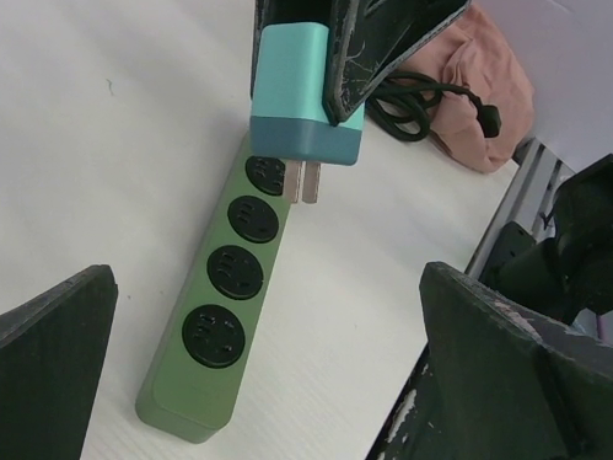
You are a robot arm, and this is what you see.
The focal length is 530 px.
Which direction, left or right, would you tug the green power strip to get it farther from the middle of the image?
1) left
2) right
1

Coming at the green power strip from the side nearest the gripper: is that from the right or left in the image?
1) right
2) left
1

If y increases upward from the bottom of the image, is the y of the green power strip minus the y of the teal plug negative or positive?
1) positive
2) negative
2

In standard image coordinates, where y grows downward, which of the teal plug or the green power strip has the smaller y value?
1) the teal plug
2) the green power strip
1

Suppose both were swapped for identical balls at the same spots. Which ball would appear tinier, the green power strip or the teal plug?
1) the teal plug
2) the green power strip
2

